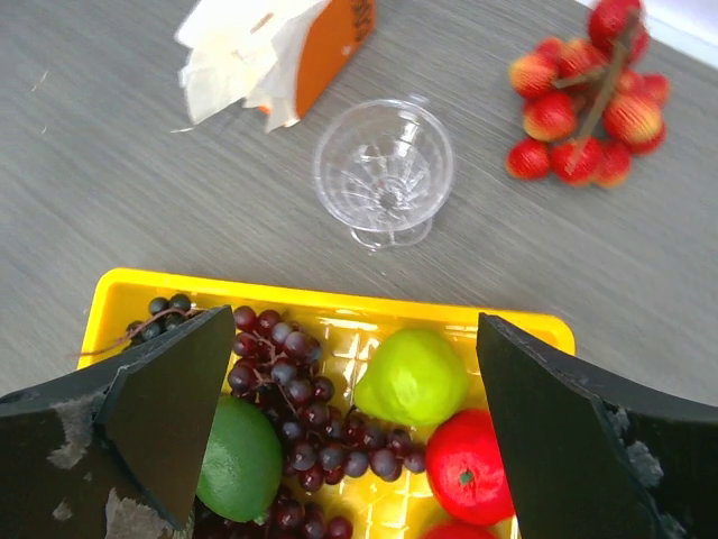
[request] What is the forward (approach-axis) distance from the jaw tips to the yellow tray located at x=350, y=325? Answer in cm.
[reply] 12.6cm
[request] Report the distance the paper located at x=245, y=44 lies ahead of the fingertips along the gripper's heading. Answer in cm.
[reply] 25.1cm
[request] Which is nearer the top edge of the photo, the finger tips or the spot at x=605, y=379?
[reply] the finger tips
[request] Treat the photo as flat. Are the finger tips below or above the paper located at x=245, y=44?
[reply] below
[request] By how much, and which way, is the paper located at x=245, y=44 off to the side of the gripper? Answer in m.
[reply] left 0.084m
